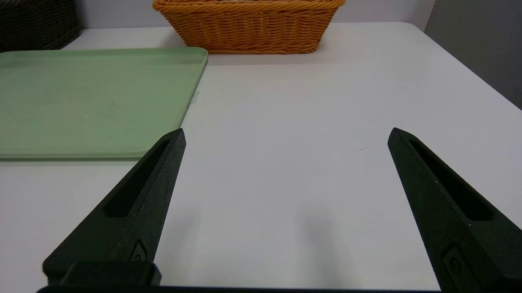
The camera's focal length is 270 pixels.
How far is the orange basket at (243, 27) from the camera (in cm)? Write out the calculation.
Actual span ≈ 24.3 cm
Edge pixels: (173, 26), (327, 26)
Apparent span = 327 - 173 = 154 px
Depth = focal length · actual span / apparent span = 270 · 24.3 / 154 = 42.6 cm
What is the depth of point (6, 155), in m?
0.28
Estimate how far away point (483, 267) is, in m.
0.06
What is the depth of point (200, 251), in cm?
19.6
